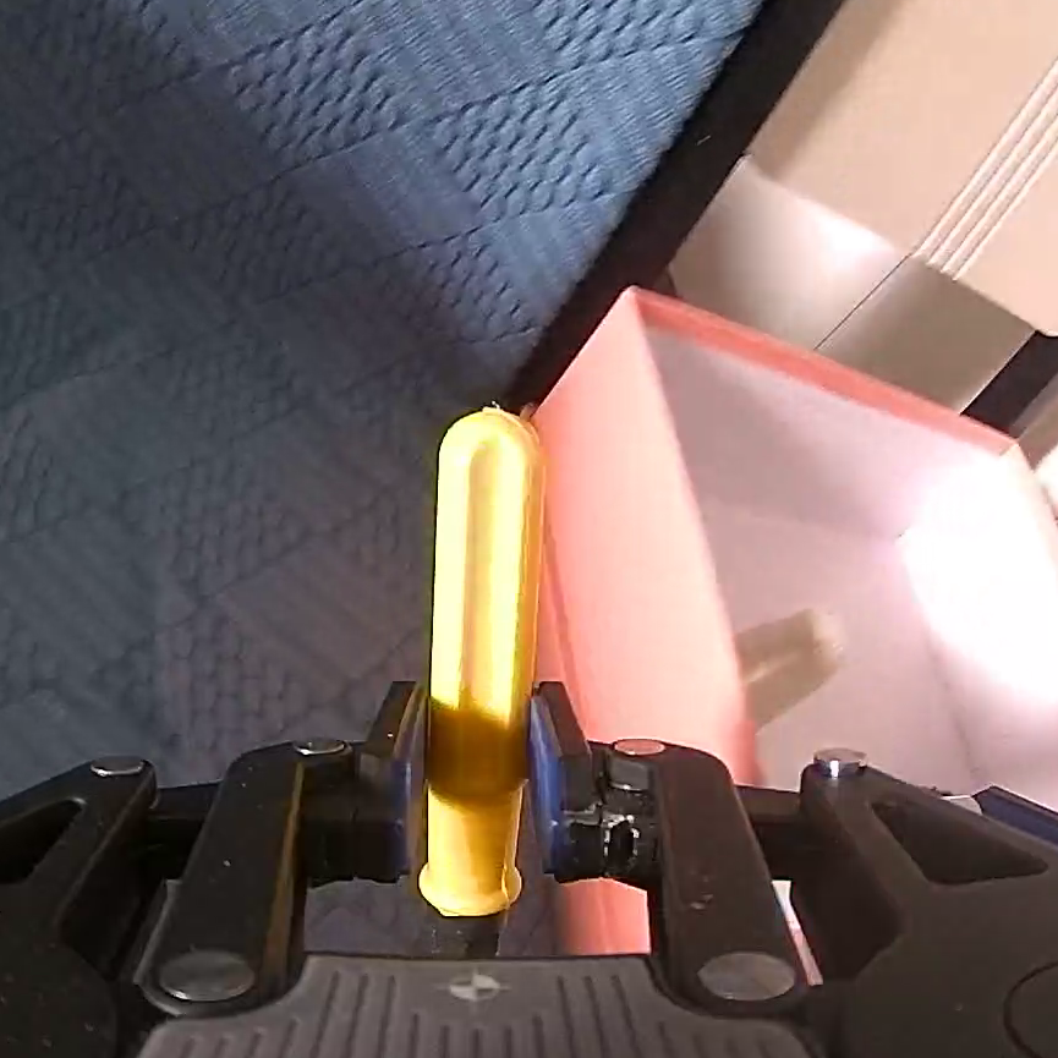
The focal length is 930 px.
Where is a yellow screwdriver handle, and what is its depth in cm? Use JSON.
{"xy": [482, 568], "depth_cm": 12.9}
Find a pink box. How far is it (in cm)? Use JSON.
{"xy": [604, 506], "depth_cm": 36.9}
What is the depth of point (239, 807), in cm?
8.7
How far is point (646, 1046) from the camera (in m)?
0.053
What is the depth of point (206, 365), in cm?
39.6
